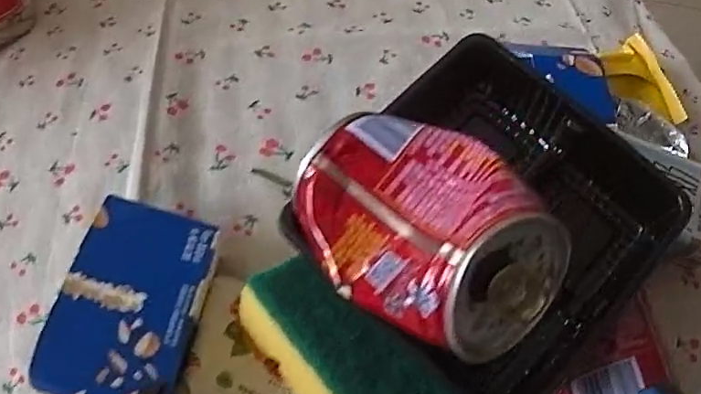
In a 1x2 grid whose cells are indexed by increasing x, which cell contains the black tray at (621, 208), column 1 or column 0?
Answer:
column 1
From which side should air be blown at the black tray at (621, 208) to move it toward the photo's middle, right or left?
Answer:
right
